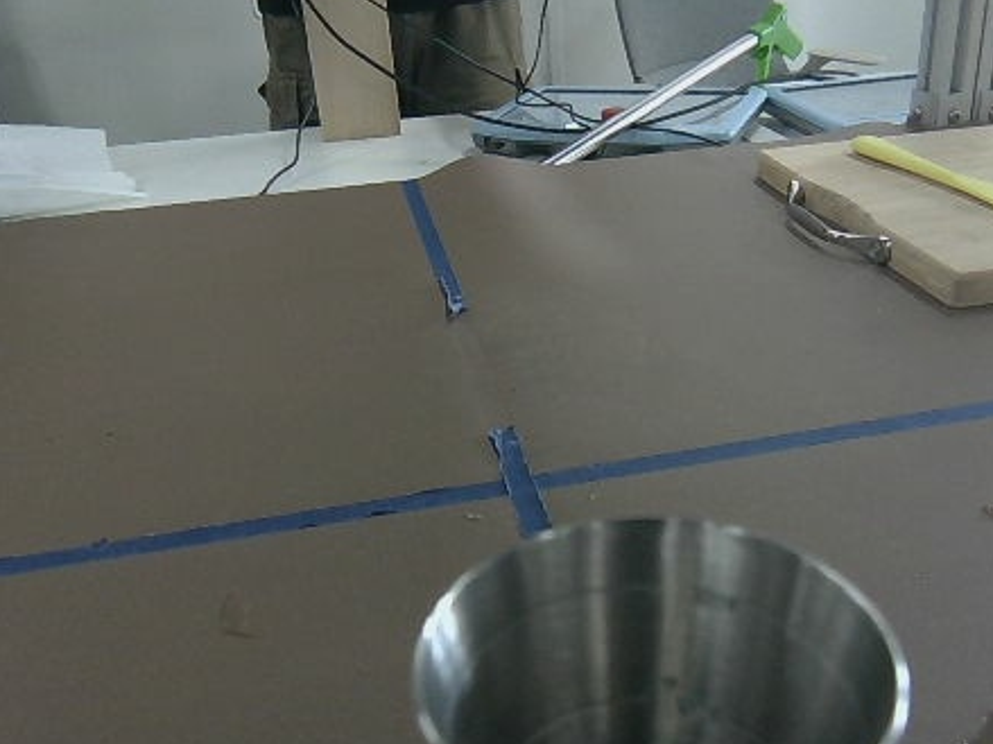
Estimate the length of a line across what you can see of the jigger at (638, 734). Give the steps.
Physical size: about 7.0 cm
Edge pixels: (424, 734), (899, 734)
Size in pixels = 899 - 424 = 475 px
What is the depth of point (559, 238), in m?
0.58
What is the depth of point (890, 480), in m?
0.35
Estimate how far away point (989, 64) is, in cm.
72.4
